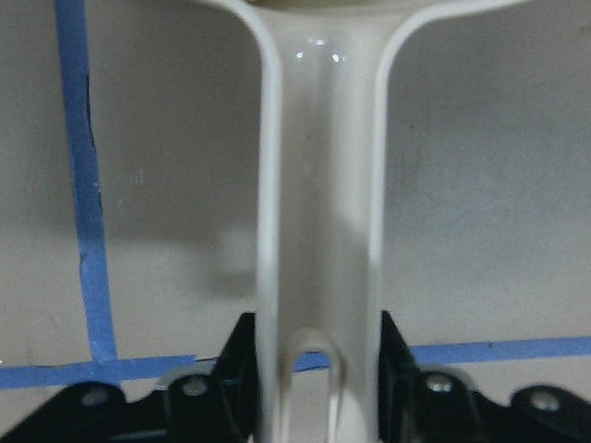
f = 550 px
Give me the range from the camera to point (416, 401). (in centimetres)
It's roughly 10.4 centimetres from the lens.
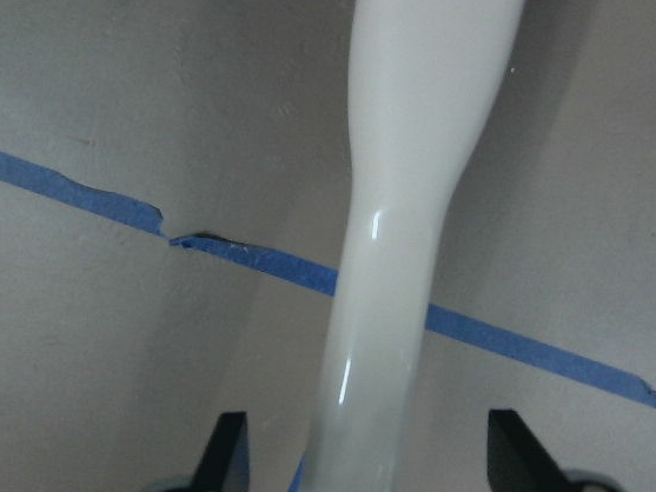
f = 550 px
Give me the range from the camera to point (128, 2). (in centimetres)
It's roughly 17.0 centimetres from the lens.
